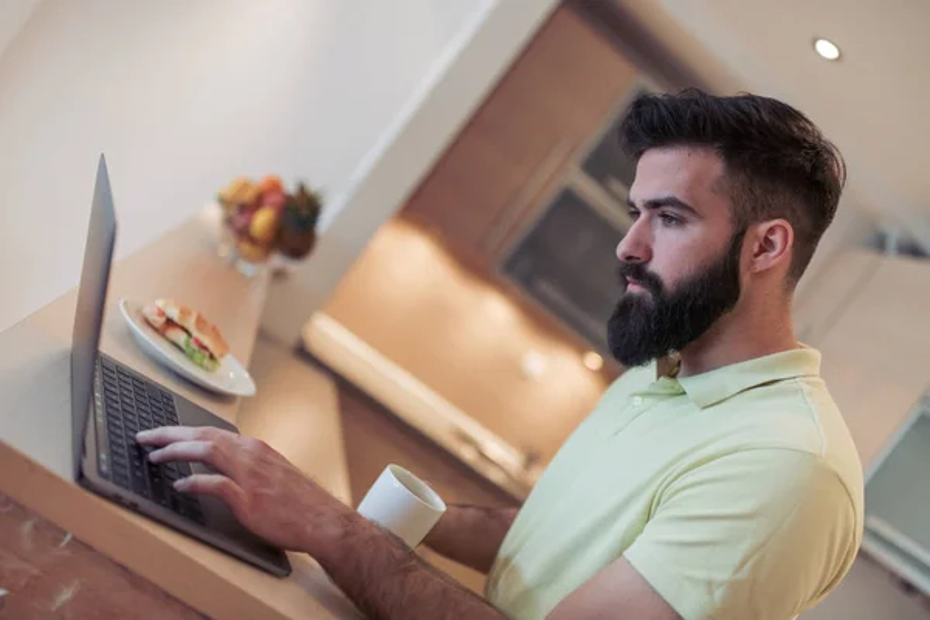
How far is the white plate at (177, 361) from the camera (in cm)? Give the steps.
Edge pixels: (119, 310), (256, 385)
Physical size ≈ 23.3 cm
Size in pixels = √((256 - 119)² + (385 - 310)²) = 156 px
Focal length ≈ 960 px
Distance from the camera = focal length × physical size / size in pixels = 960 × 23.3 / 156 = 143.4 cm
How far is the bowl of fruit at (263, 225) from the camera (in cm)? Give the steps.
Edge pixels: (217, 199), (322, 199)
Physical size ≈ 27.3 cm
Size in pixels = 322 - 217 = 105 px
Distance from the camera = focal length × physical size / size in pixels = 960 × 27.3 / 105 = 249.6 cm
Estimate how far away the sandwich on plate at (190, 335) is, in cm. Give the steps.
Edge pixels: (145, 305), (219, 366)
Physical size ≈ 15.0 cm
Size in pixels = √((219 - 145)² + (366 - 305)²) = 96 px
Distance from the camera = focal length × physical size / size in pixels = 960 × 15.0 / 96 = 150.0 cm
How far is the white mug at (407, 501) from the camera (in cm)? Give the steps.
Edge pixels: (372, 484), (434, 526)
Physical size ≈ 8.9 cm
Size in pixels = √((434 - 372)² + (526 - 484)²) = 75 px
Distance from the camera = focal length × physical size / size in pixels = 960 × 8.9 / 75 = 113.9 cm
